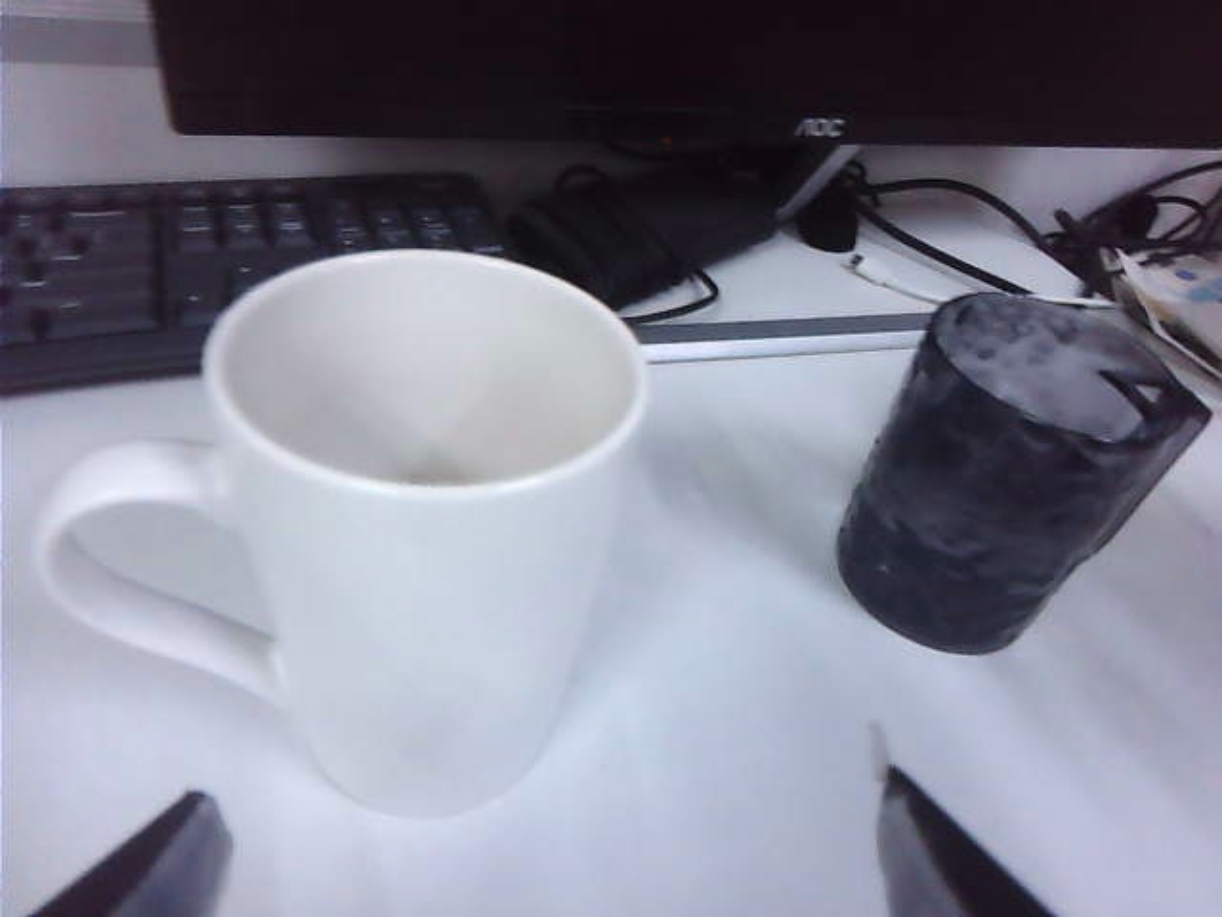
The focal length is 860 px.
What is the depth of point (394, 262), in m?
0.184
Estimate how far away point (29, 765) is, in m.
0.222
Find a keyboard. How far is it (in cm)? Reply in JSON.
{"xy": [121, 276], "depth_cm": 34.2}
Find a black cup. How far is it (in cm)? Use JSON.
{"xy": [1037, 421], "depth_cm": 22.7}
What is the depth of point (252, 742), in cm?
23.6
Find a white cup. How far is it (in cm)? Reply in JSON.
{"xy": [426, 411], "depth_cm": 20.1}
